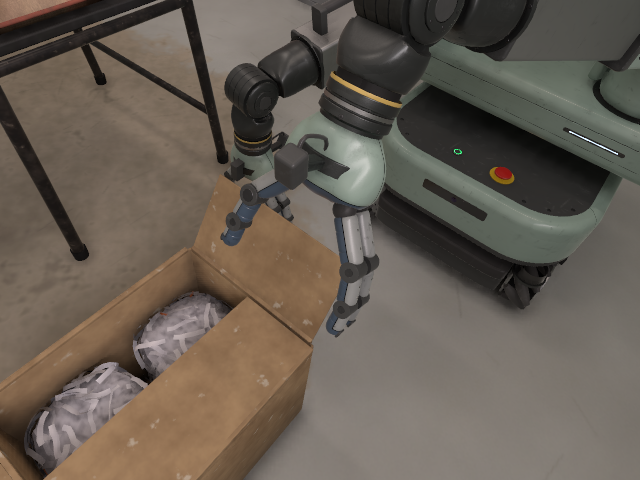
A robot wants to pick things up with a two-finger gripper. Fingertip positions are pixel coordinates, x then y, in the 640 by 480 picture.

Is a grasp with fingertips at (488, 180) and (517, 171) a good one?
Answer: Yes

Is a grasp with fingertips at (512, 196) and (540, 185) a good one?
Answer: No

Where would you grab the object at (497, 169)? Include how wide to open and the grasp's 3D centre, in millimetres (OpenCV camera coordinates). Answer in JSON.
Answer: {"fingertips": [[488, 169], [516, 181]], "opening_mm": 57, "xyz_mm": [353, -125, 862]}

